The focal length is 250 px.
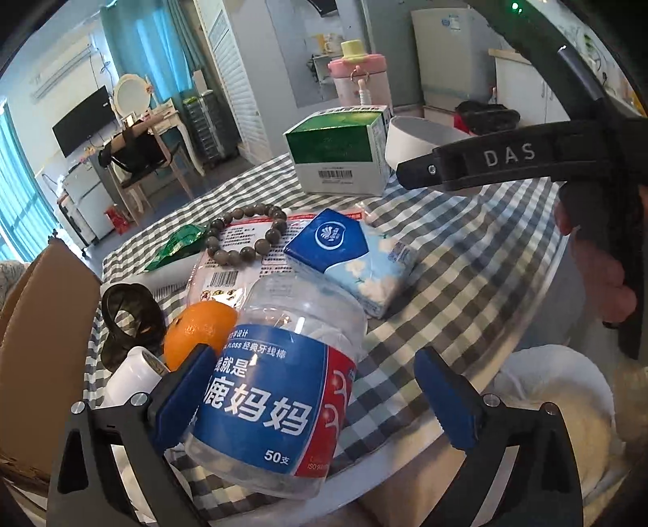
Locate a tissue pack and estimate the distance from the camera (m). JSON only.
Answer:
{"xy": [352, 260], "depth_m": 0.148}

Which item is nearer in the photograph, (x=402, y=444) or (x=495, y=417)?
(x=495, y=417)

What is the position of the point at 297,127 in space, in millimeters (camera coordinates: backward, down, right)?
(-221, -152, -17)

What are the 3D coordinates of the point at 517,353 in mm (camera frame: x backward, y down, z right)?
(-106, 45, 120)

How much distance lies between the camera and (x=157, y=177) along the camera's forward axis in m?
2.101

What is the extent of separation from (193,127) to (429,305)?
242.2cm

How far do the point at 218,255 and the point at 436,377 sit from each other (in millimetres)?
165

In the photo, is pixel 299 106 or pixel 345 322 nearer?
pixel 345 322

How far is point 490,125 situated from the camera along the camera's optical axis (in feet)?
2.850

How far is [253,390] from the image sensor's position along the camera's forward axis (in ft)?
0.250

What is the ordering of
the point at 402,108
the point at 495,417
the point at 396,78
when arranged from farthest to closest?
the point at 402,108 → the point at 396,78 → the point at 495,417

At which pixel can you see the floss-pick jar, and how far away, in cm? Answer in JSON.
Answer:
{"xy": [280, 377], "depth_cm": 7.9}

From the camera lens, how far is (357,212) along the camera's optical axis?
0.683 feet

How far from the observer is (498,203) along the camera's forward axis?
18.8cm

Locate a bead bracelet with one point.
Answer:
[247, 235]

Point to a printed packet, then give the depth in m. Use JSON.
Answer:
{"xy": [224, 278], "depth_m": 0.180}

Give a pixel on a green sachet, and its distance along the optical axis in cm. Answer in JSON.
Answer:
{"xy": [178, 245], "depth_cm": 21.8}

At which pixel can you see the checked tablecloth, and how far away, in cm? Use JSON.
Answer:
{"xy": [466, 260], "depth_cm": 15.5}

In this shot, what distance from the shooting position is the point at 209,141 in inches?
74.92

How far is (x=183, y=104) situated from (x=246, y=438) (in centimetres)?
258.8

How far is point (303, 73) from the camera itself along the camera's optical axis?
238.0 cm

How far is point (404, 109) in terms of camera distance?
1.381 metres

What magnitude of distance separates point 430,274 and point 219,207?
0.259m
